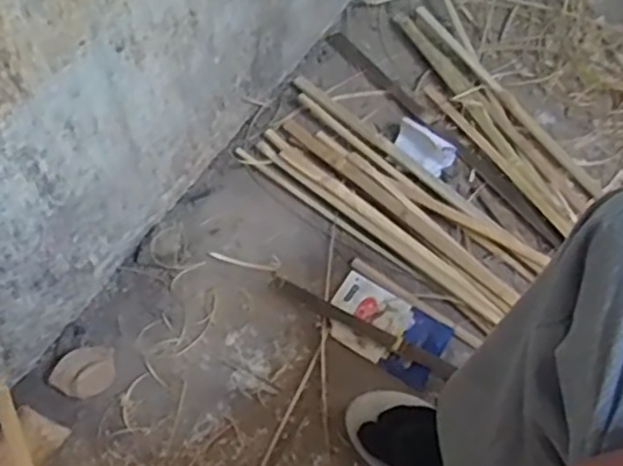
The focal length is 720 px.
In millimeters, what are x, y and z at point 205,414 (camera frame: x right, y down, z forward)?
(-122, 208, 828)

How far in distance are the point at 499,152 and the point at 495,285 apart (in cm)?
21.8

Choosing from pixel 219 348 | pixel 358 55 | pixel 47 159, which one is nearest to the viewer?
pixel 47 159

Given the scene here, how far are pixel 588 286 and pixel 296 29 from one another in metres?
0.71

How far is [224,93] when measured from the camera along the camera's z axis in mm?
952

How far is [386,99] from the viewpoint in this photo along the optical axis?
3.474ft

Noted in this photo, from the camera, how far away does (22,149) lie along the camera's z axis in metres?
0.67

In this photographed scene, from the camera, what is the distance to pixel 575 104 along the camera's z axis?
1.04 meters

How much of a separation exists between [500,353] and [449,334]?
0.612 feet

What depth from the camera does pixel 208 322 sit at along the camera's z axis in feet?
2.90

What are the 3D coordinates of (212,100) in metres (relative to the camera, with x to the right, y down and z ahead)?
(-0.129, -0.173, 0.932)

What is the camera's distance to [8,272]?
2.397 feet

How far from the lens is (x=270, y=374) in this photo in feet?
2.80

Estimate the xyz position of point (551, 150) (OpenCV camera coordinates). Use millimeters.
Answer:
(339, -117, 1001)

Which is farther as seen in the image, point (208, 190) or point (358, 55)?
point (358, 55)

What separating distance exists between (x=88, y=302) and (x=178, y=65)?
1.023ft

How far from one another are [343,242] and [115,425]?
35.4 centimetres

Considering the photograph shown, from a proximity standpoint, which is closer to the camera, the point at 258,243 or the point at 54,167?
the point at 54,167

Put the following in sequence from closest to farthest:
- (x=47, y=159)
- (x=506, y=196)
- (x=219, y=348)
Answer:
(x=47, y=159)
(x=219, y=348)
(x=506, y=196)

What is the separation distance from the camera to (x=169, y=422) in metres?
0.82

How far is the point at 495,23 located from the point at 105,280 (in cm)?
72.9

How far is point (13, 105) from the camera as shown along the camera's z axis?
0.63 meters

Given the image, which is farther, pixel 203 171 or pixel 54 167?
pixel 203 171
